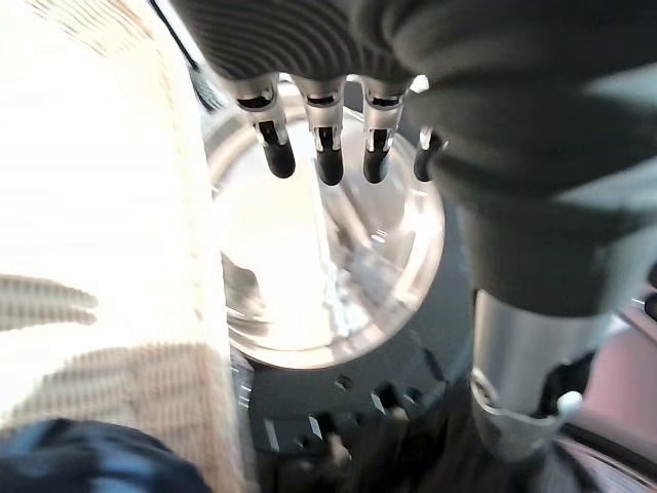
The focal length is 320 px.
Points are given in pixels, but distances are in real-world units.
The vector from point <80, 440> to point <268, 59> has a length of 15.1 centimeters.
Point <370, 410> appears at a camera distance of 30.3 centimeters.
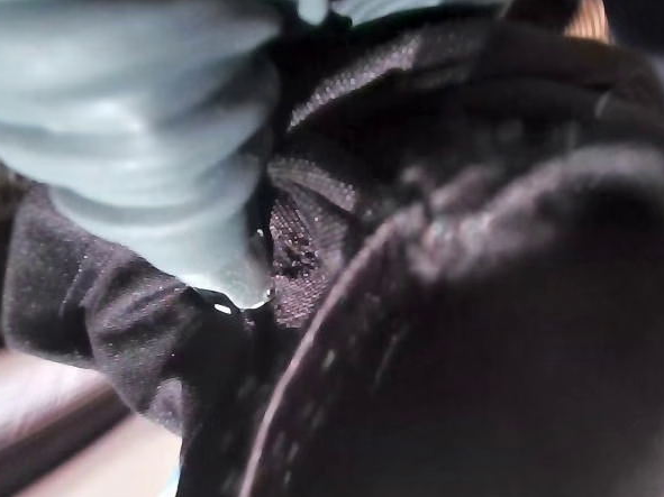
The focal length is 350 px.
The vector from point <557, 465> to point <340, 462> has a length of 4.3 centimeters.
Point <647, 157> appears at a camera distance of 7.6 centimeters.
